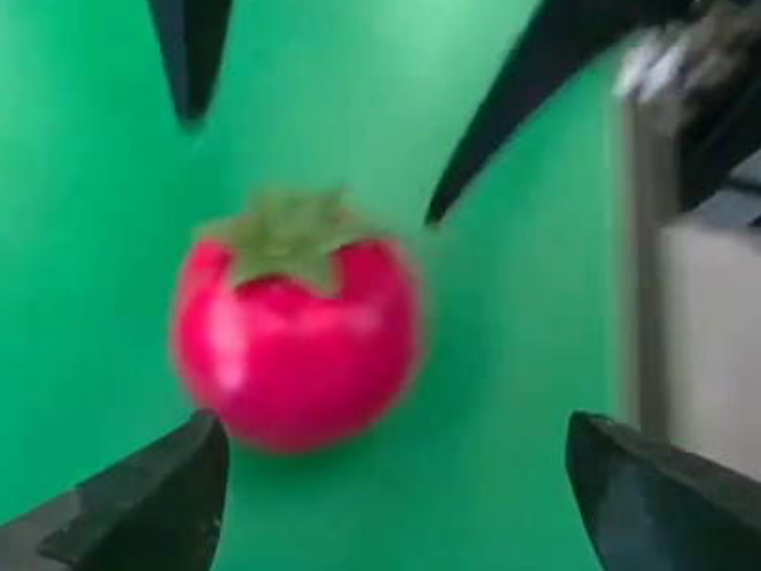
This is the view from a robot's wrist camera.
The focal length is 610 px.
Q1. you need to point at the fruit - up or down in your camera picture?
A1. Up.

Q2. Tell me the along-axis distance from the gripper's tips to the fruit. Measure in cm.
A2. Approx. 4 centimetres.

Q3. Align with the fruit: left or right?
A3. Left.

